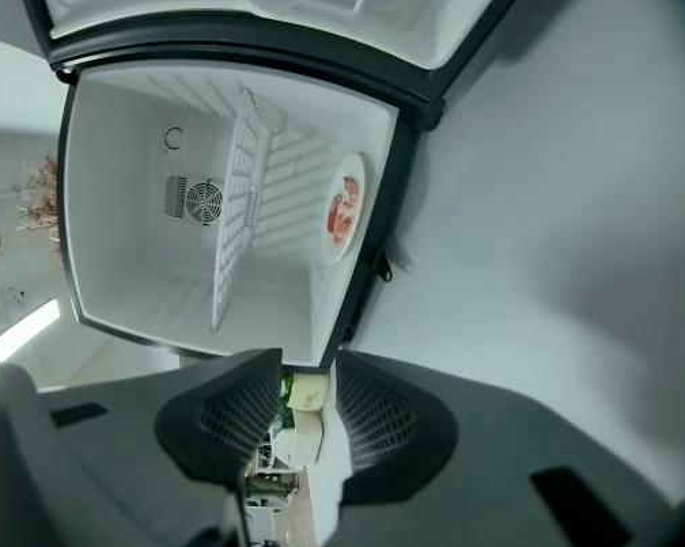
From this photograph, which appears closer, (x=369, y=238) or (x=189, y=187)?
(x=369, y=238)

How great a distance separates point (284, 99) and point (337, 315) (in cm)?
29.9

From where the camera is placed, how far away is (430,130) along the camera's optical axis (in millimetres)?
212

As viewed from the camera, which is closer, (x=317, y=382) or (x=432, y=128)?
(x=432, y=128)

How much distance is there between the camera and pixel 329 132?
30.0 centimetres

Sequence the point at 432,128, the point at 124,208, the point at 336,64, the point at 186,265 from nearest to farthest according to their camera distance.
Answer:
the point at 336,64 → the point at 432,128 → the point at 124,208 → the point at 186,265

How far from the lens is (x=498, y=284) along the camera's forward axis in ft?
0.454

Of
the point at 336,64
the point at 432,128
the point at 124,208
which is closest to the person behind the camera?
the point at 336,64

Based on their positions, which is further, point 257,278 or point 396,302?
point 257,278

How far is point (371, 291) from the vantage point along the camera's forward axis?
0.320m

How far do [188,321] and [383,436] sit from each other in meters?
0.351

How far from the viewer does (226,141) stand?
0.310m

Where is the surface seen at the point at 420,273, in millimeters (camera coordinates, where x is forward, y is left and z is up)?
(223, -86, -1)

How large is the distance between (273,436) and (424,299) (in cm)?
45.4

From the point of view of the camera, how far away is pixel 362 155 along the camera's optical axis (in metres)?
0.239

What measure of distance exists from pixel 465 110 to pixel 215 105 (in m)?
0.349

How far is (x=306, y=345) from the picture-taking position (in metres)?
0.340

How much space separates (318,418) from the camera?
1.368ft

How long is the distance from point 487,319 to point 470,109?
19.3 centimetres

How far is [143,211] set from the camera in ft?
0.987

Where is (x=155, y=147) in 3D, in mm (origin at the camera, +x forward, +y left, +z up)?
(267, 375, 257)

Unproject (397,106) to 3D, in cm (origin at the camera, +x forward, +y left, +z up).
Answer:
(19.1, -6.9, 18.6)

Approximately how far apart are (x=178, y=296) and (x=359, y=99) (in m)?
0.442
